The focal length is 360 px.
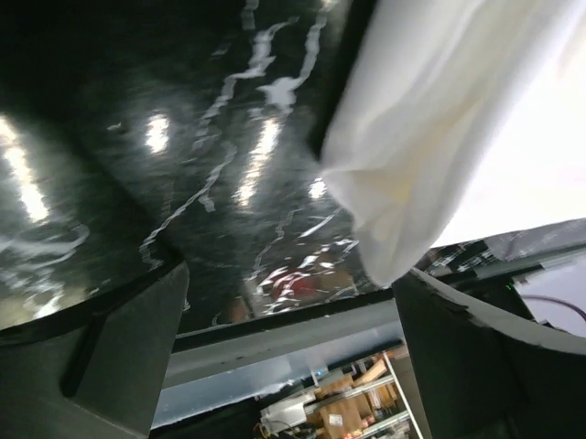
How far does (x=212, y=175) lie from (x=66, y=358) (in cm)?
6.1

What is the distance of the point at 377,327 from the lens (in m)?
0.50

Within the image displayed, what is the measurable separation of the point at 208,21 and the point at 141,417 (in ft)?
0.36

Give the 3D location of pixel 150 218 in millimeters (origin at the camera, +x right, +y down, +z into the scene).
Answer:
(-48, -2, 118)

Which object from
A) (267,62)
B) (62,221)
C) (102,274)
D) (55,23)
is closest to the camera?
(55,23)

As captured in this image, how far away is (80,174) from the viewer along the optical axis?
92mm

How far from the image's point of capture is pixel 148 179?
10.2cm

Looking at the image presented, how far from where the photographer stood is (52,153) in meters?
0.08

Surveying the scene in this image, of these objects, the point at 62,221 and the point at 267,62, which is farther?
the point at 62,221

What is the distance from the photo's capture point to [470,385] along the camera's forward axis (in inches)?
3.30

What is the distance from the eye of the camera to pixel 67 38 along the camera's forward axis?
0.209 feet

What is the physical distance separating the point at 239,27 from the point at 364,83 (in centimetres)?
3.9

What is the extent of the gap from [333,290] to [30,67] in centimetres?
23.4

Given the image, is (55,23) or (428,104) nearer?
(55,23)

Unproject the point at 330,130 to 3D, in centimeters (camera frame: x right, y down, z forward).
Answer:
(1.1, -2.8, 10.9)

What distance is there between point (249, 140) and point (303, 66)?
0.03 meters

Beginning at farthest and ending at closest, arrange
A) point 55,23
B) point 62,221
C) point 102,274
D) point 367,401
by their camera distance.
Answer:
point 367,401 → point 102,274 → point 62,221 → point 55,23

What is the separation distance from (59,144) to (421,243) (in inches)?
3.80

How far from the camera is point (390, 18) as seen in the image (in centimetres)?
8.3

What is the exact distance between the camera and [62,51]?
0.07 metres

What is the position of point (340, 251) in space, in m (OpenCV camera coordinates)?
(0.026, 0.017, 0.204)

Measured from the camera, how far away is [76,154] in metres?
0.09

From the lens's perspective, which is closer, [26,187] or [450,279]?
[26,187]
